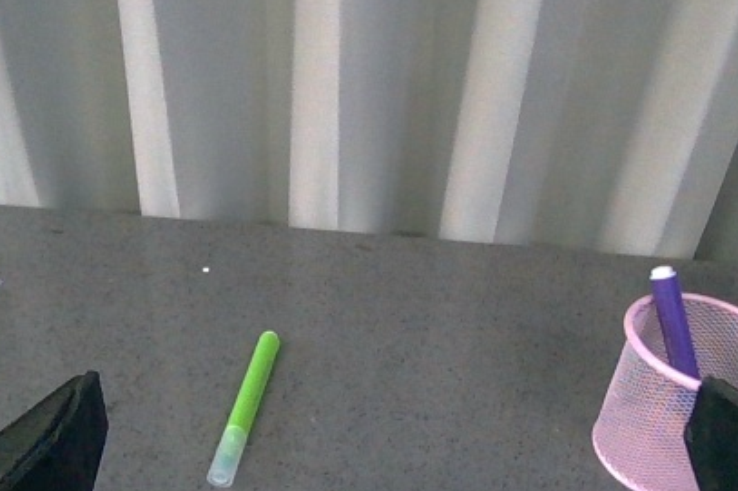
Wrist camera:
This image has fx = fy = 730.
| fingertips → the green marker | 0.360 m |
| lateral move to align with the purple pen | 0.194 m right |
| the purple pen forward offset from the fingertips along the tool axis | 0.284 m |
